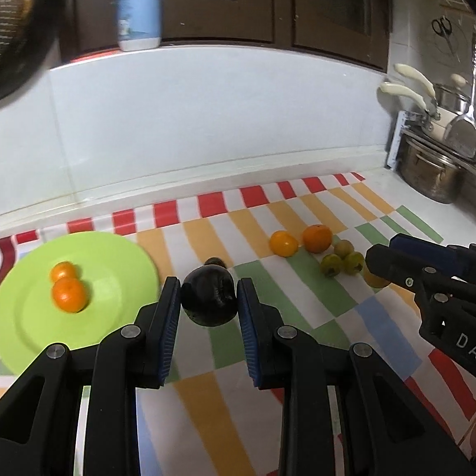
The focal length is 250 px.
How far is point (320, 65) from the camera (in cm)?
35.4
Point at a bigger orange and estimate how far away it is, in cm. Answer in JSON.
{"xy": [68, 290], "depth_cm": 22.6}
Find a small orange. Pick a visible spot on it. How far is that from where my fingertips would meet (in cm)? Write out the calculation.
Where the fingertips would meet: at (207, 286), depth ≈ 13.1 cm
Small orange: at (283, 244), depth ≈ 30.1 cm
Forward = object depth − fingertip depth = 30.1 − 13.1 = 17.0 cm
Right of the fingertips ≈ 9.3 cm
Down from the fingertips ≈ -0.5 cm
Total distance = √(forward² + right² + down²) = √(17.0² + 9.3² + (-0.5)²) = 19.4 cm
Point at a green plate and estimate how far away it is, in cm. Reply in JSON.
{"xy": [118, 276], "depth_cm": 28.2}
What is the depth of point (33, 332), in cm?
21.1
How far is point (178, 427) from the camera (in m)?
0.154
